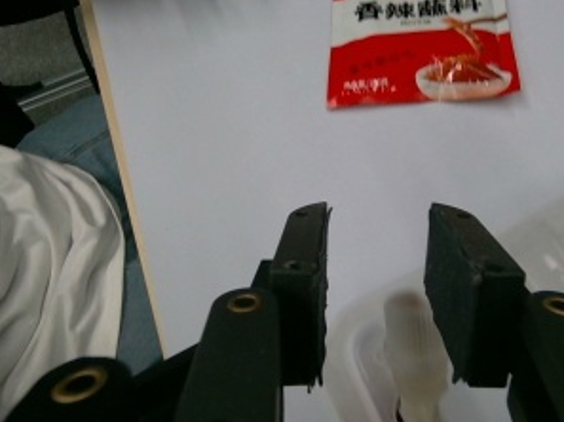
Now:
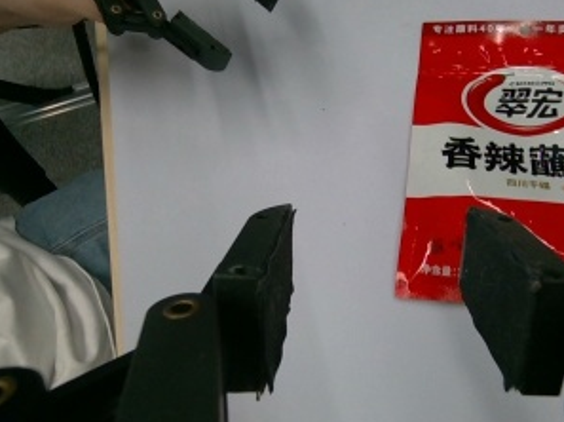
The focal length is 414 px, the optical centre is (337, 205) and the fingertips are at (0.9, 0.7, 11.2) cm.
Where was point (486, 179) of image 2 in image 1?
[386, 24]
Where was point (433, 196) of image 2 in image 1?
[350, 42]
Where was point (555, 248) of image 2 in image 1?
[434, 55]
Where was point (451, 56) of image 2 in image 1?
out of view
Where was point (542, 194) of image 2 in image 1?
[425, 27]
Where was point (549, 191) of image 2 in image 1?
[430, 24]
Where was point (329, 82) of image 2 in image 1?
out of view
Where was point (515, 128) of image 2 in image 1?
out of view
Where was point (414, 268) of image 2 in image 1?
[339, 88]
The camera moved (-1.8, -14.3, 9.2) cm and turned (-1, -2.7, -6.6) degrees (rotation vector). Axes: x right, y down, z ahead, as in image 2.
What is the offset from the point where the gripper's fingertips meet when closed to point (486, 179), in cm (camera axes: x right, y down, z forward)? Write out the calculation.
Match in image 1: (386, 24)
Lens distortion: small
With the camera's turn undone = (386, 24) rotated by (1, 2.7, 6.6) degrees = (428, 22)
Parallax in y = 22 - 179 = -157 px
Pixels from centre = 22 - 205 = -183 px
Depth = (focal length × move down - pixels from centre × move ahead) / parallax = (414 × (-14.3) - (-183) × 9.2) / (-157) = (-5920.2 - (-1683.6)) / (-157) = -4236.6 / (-157) = 27.0 cm
Right of the camera = (x - centre x) × depth / focal length = (486 - 337) × 27.0 / 414 = 9.7 cm
Down from the camera = (y - centre y) × depth / focal length = (179 - 205) × 27.0 / 414 = -1.7 cm
From the fingertips = (right, down, depth) - fingertips = (9.7, -1.7, 27.0) - (0.9, 0.7, 11.2) = (8.8, -2.4, 15.8) cm
Between the fingers? no
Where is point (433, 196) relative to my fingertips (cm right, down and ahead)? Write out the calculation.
Match in image 1: (350, 42)
Lens distortion: small
With the camera's turn undone = (350, 42) rotated by (1, 2.7, 6.6) degrees = (389, 37)
Parallax in y = 37 - 196 = -159 px
Pixels from centre = 37 - 205 = -168 px
Depth = (focal length × move down - pixels from centre × move ahead) / parallax = (414 × (-14.3) - (-168) × 9.2) / (-159) = (-5920.2 - (-1545.6)) / (-159) = -4374.6 / (-159) = 27.5 cm
Right of the camera = (x - centre x) × depth / focal length = (433 - 337) × 27.5 / 414 = 6.4 cm
Down from the camera = (y - centre y) × depth / focal length = (196 - 205) × 27.5 / 414 = -0.6 cm
From the fingertips = (right, down, depth) - fingertips = (6.4, -0.6, 27.5) - (0.9, 0.7, 11.2) = (5.5, -1.3, 16.3) cm
Between the fingers? no
